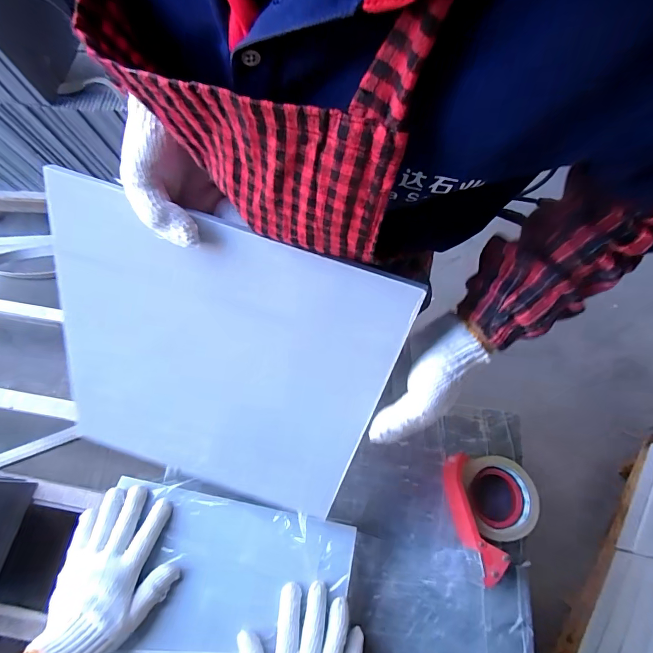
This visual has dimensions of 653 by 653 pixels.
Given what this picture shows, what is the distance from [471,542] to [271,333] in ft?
1.178

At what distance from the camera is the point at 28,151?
41.61 inches

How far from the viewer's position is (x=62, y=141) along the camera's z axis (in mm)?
1006

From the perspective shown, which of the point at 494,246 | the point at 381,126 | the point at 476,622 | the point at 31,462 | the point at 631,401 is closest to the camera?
the point at 381,126

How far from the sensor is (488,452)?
0.553 meters

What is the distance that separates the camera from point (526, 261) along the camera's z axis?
0.979 feet

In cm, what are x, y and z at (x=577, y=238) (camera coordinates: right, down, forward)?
(18.7, -6.5, 28.4)

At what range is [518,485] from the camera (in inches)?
19.85

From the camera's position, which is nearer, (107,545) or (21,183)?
(107,545)

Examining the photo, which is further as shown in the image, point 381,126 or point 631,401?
point 631,401

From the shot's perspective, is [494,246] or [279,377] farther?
[279,377]

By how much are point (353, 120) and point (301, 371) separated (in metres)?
0.231

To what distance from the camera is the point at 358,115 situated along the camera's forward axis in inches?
6.70

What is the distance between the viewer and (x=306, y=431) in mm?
383

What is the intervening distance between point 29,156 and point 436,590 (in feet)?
4.616

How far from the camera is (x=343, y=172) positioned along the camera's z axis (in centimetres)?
19.1

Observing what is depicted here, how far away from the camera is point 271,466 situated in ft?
1.363

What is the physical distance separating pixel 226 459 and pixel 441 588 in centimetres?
32.7

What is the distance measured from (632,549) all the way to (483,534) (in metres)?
0.773

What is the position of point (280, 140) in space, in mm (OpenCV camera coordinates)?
(-23, -94, 192)

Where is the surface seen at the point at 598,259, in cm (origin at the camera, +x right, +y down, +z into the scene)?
(20.0, -4.9, 28.2)

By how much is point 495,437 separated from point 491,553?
0.163 m

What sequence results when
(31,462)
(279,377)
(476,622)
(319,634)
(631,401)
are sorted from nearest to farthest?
(279,377) → (319,634) → (476,622) → (31,462) → (631,401)
